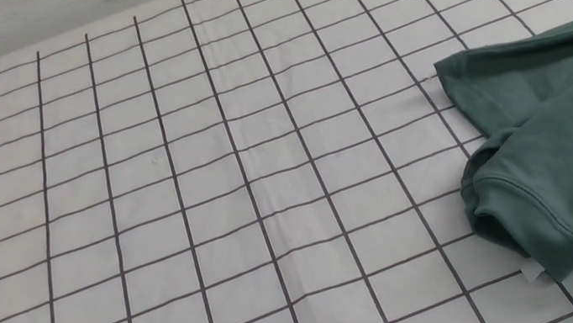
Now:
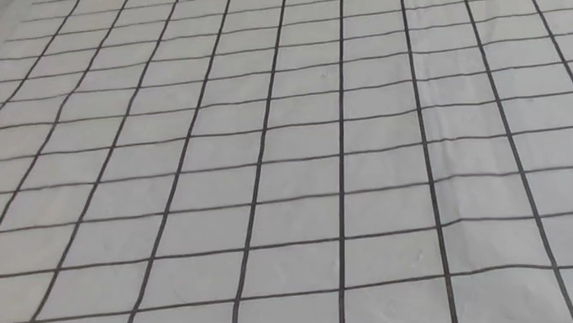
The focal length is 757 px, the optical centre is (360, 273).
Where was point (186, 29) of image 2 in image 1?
[8, 131]
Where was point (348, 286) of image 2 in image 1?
out of view
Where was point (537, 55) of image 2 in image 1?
[334, 104]
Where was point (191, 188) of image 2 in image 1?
[68, 315]
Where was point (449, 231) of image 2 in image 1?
[299, 308]
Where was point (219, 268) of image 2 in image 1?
out of view
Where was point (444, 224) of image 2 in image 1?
[293, 301]
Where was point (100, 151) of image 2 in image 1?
out of view
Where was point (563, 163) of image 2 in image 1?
[375, 217]
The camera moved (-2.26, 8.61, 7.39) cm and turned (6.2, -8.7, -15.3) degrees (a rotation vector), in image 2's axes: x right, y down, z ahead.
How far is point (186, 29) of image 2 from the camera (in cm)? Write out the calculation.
Match in image 1: (8, 131)
Lens distortion: small
Without the rotation = (8, 131) rotated by (-6.2, 8.7, 15.3) degrees = (179, 152)
Shift in y = 152 - 29 = 123 px
Pixels from centre = 152 - 273 = -121 px
Depth = (focal length · move down - pixels from centre · move ahead) / shift = (757 · 8.61 - (-121) · 7.39) / 123 = (6517.77 - (-894.19)) / 123 = 7411.96 / 123 = 60.3 cm
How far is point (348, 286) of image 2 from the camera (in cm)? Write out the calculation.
Match in image 1: out of view, so can't triangulate
Depth by eye ≈ 34.3 cm
